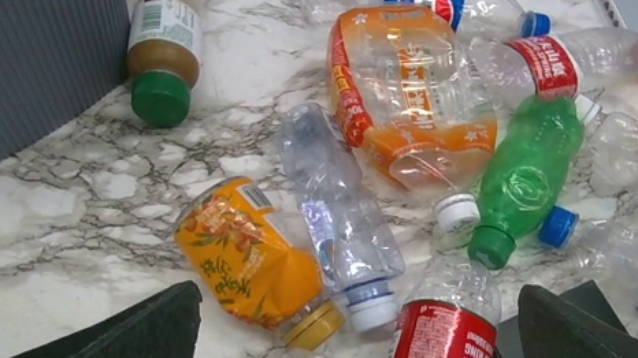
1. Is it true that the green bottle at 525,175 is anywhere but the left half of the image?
yes
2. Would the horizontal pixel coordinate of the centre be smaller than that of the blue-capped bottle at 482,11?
yes
